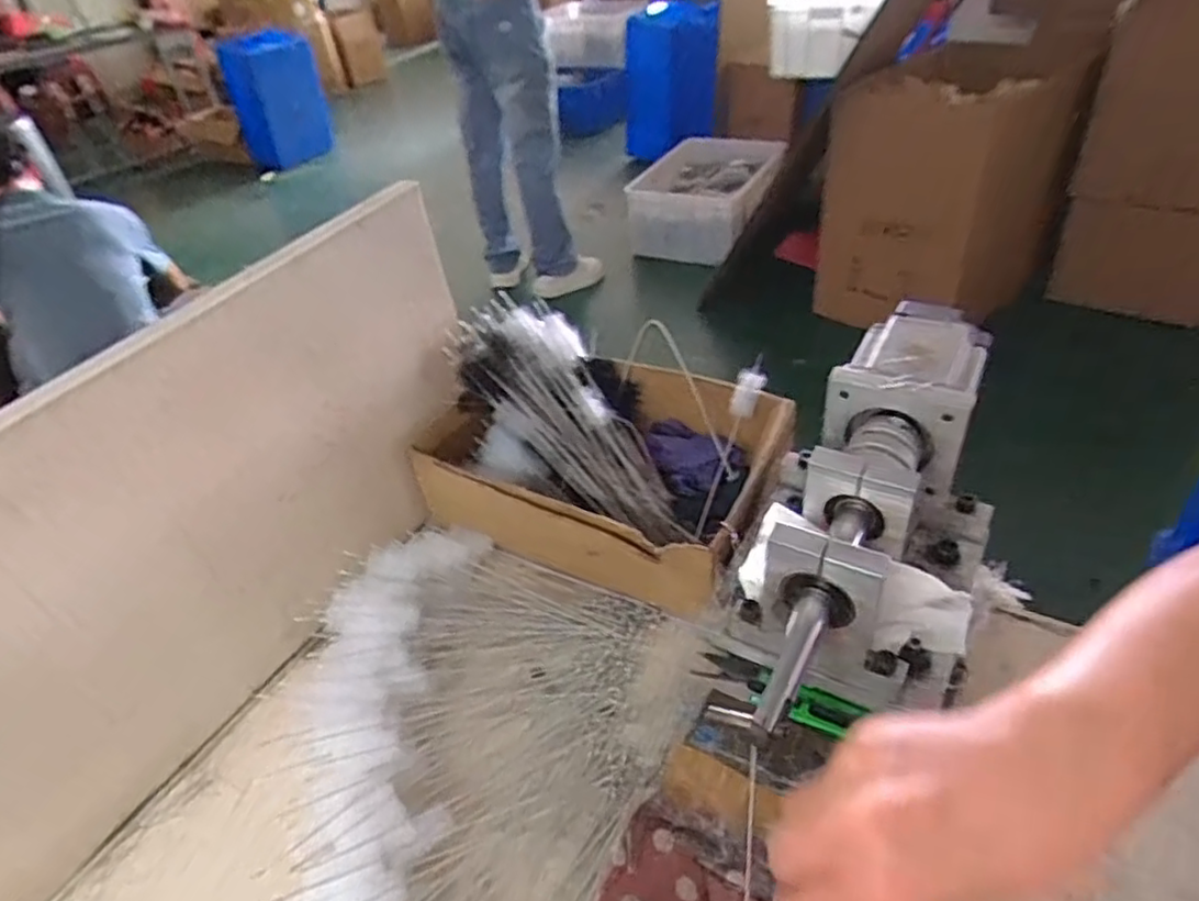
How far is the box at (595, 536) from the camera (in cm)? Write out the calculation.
Opposite edges: (438, 415), (746, 529)
Physical size ~ 27.7 cm
Size in the image = sqrt((746 - 438)**2 + (529 - 415)**2) = 328 px
Focal length ~ 730 px
Depth = focal length * physical size / size in the image = 730 * 27.7 / 328 = 61.6 cm
